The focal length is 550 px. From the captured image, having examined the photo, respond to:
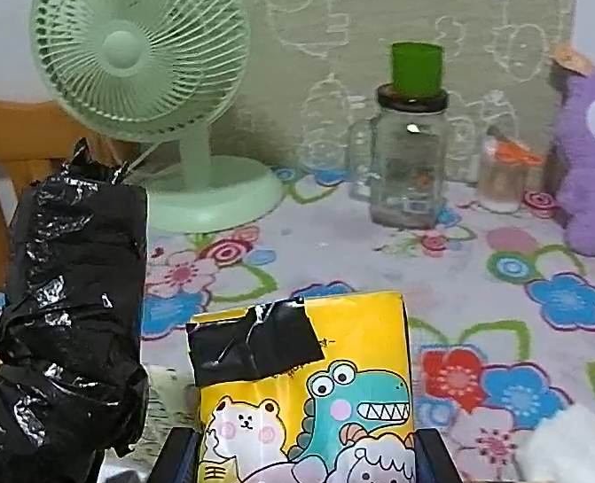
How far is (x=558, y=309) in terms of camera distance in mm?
437

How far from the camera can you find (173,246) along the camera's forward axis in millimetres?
548

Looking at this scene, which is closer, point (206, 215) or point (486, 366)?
point (486, 366)

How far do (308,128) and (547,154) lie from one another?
0.989ft

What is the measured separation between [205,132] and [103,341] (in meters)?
0.51

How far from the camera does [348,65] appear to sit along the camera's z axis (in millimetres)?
633

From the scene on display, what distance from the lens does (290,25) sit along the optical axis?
622 mm

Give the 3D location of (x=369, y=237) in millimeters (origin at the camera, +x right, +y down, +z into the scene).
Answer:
(72, -4, 548)

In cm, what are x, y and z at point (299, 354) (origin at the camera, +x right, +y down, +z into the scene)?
(0.0, 2.4, 11.4)

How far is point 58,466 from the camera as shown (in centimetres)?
10.1

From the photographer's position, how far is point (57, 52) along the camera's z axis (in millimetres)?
457

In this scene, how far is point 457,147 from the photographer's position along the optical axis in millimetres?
650

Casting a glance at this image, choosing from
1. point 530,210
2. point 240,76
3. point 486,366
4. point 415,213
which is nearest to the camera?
point 486,366

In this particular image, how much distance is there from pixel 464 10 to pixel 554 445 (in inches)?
18.88

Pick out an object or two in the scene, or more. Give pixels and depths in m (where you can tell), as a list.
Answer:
- small glass (504,177)
- green cap (418,70): 0.491 m
- white folded cloth (592,461): 0.271 m
- green desk fan (140,53): 0.433 m
- flowered table (575,337): 0.404 m
- yellow cartoon-printed soft pack (309,452): 0.101 m

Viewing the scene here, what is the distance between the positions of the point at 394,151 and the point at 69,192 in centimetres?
44.0

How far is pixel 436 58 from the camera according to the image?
1.600 feet

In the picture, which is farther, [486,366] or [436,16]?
[436,16]
